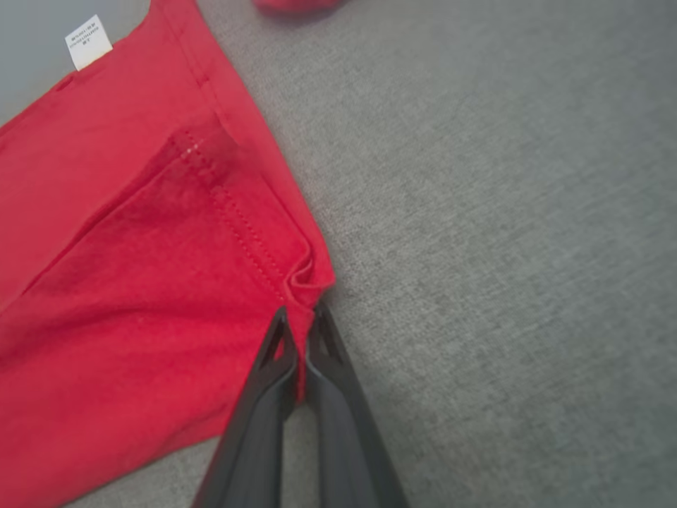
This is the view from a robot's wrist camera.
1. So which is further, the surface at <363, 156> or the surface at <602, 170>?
The surface at <363, 156>.
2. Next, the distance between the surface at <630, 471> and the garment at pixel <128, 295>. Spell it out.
Fourteen centimetres.
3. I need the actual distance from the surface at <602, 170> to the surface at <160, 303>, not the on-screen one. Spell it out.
Thirteen centimetres.
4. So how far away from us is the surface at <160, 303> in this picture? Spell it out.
Eleven centimetres.
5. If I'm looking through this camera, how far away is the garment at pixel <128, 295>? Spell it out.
Eleven centimetres.
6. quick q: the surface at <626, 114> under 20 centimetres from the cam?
Yes.
